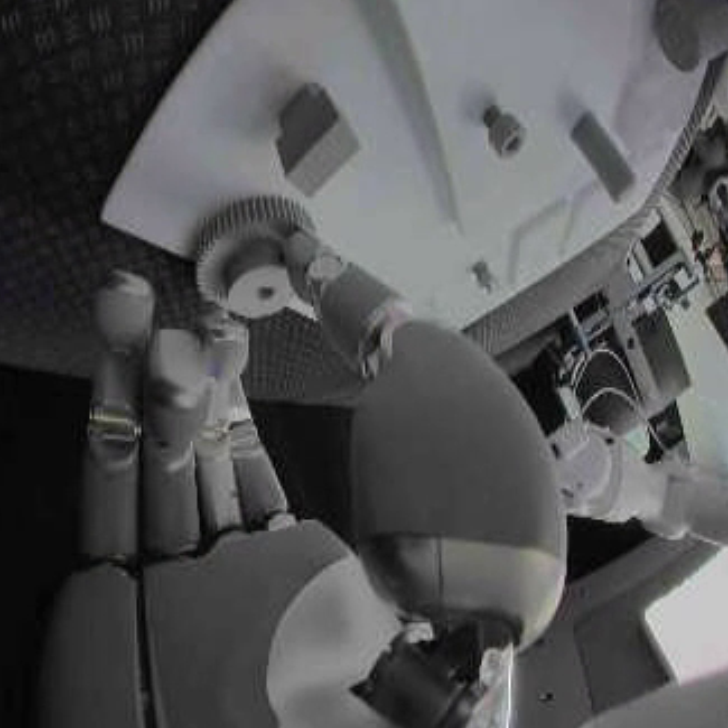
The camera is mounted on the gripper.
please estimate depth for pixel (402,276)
21.9 centimetres
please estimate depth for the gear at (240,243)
11.4 centimetres
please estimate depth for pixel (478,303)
33.8 centimetres
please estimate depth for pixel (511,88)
9.3 centimetres
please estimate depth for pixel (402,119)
10.6 centimetres
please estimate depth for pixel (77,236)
8.2 centimetres
